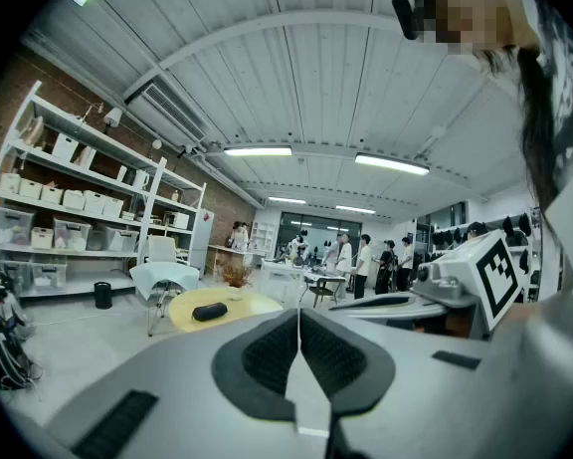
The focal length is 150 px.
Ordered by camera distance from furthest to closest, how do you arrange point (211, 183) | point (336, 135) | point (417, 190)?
point (211, 183)
point (417, 190)
point (336, 135)

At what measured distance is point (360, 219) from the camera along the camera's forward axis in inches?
177.44

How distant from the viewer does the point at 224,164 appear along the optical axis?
362.2 centimetres

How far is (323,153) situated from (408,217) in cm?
355.0

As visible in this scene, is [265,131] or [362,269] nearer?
[265,131]

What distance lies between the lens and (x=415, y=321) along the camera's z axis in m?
0.083

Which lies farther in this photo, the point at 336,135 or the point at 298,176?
the point at 298,176

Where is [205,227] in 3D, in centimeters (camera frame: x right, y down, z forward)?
(-168.3, -5.1, 293.2)

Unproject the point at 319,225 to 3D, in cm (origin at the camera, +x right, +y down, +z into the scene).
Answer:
(104.9, -13.1, 463.9)

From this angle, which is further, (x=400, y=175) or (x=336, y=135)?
(x=400, y=175)

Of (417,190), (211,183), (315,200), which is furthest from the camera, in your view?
(315,200)

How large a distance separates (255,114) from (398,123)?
2002 mm

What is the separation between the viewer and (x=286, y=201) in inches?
188.94

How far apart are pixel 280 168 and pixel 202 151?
69.19 inches

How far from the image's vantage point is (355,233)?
450.8 cm

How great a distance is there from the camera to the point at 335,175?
3.253 m

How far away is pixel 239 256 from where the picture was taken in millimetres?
3462

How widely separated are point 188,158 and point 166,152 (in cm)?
57.3

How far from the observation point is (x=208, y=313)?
21.28 inches

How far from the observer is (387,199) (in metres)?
3.717

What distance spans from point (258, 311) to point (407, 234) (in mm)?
5516

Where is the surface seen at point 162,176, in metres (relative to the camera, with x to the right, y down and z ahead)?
(-2.114, -0.910, 2.110)

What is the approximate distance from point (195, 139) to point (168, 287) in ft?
7.808
